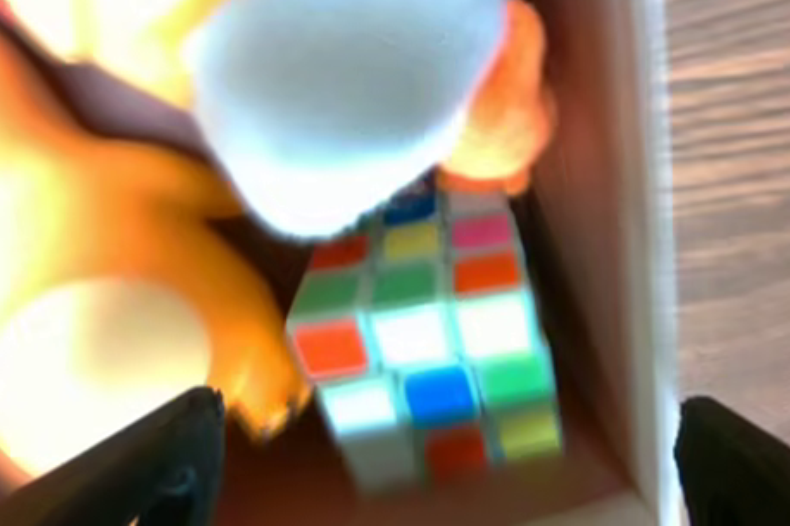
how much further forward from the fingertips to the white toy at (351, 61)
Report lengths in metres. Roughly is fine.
About 0.04 metres
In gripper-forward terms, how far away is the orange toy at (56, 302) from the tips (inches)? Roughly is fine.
About 1 inch
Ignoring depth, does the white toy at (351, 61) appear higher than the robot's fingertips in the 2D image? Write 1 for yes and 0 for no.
1
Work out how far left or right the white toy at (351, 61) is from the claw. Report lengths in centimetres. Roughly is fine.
Left 2 centimetres
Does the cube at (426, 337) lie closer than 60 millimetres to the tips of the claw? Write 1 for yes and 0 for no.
1
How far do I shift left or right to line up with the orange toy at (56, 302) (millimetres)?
Left 83 millimetres
